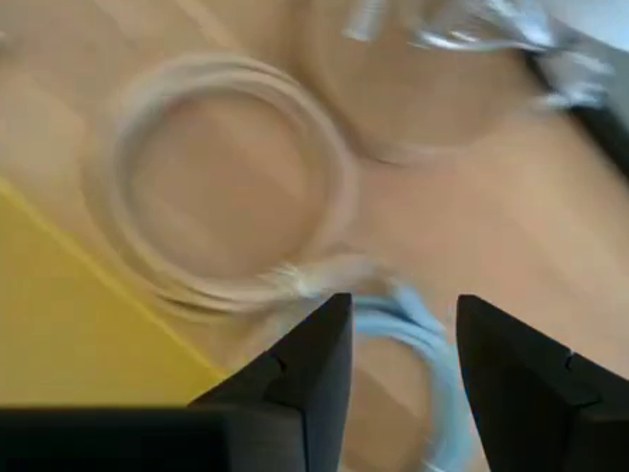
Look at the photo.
Distance of the point at (225, 58) relative to the point at (58, 440) (inches)? No need to be exact. Tell me briefly.
Answer: Just about 10 inches.
Which object, the point at (611, 338) or the point at (225, 58), has more distance to the camera? Tell me briefly.
Answer: The point at (611, 338) is further away.
i need the depth for the point at (600, 392)
Use inches. No need to be exact. Tell me briefly.
Answer: It's about 2 inches away.
What's the distance from my viewpoint to the point at (404, 416) (inches)? No need to be exact. Tell me briefly.
Answer: The point at (404, 416) sits about 11 inches away.
Estimate the camera's range to the point at (527, 65). Use inches. No need to be exact. Tell me briefly.
Answer: Roughly 11 inches from the viewpoint.
What distance separates the point at (564, 296) from the camera (inches)? No need to be exact. Tell me briefly.
Answer: Depth: 12 inches.
